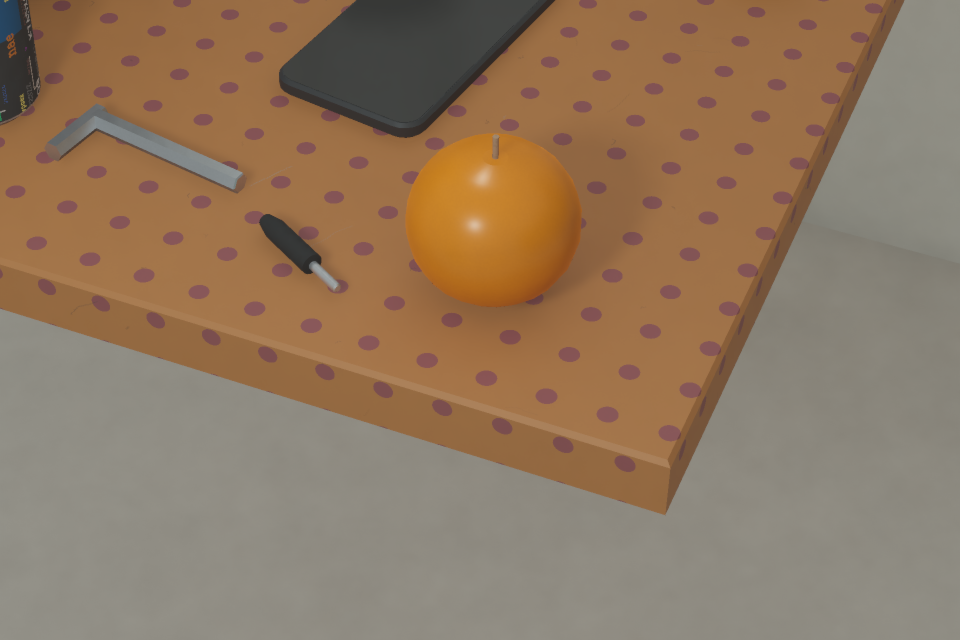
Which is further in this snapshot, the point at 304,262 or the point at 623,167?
the point at 623,167

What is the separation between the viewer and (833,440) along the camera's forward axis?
5.711 ft

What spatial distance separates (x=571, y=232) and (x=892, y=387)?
3.233 feet

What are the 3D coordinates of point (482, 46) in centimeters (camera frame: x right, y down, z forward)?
(0.1, -12.3, 98.9)

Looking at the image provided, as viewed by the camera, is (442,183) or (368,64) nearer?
(442,183)

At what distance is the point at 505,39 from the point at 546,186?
172 millimetres

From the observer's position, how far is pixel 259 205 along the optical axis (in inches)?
36.20

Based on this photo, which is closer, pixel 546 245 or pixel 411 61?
pixel 546 245

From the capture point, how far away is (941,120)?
5.929 feet

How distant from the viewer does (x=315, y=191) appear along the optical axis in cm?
92.7

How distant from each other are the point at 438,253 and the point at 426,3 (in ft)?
0.681

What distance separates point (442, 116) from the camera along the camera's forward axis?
3.165ft

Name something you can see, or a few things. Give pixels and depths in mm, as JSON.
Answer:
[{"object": "plug", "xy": [296, 249], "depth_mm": 887}]

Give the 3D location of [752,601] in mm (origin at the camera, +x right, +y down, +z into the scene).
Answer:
(200, 207, 1621)

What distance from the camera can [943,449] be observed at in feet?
5.694

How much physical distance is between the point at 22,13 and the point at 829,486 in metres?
0.939

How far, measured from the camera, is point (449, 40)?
99.2 cm

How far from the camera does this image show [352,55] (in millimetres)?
982
